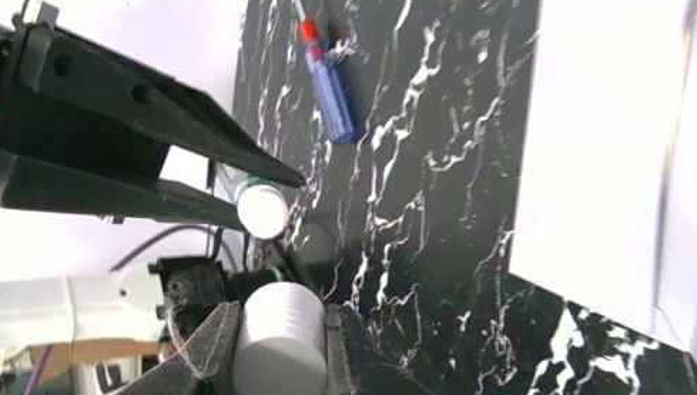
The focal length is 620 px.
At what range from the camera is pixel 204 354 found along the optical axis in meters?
0.10

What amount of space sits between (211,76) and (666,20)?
25.67 inches

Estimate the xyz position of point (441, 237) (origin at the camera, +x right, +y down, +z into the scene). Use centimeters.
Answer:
(6.2, 2.7, 41.9)

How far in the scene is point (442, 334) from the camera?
0.42m

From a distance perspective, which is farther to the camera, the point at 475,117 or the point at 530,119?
the point at 475,117

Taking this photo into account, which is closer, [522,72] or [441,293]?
[522,72]

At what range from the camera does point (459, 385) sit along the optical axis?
1.336 feet

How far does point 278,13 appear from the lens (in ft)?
2.13

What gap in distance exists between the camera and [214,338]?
112 mm

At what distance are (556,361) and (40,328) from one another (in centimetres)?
42.5

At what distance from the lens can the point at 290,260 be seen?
0.66 meters

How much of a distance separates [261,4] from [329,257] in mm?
302

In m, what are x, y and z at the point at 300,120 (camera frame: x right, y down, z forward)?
(-0.049, -0.076, 0.621)

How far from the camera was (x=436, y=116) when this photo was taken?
0.42 m

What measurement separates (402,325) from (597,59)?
9.73 inches

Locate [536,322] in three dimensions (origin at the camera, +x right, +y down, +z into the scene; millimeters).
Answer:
(104, 70, 343)

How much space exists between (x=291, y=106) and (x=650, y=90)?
1.338ft

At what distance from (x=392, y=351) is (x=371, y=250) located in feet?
0.27

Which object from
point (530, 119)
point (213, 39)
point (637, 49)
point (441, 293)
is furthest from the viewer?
point (213, 39)

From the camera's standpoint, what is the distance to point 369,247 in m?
0.51

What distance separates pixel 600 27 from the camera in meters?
0.30

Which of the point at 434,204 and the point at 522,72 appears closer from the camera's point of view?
the point at 522,72

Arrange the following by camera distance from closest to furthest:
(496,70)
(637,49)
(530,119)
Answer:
(637,49) → (530,119) → (496,70)
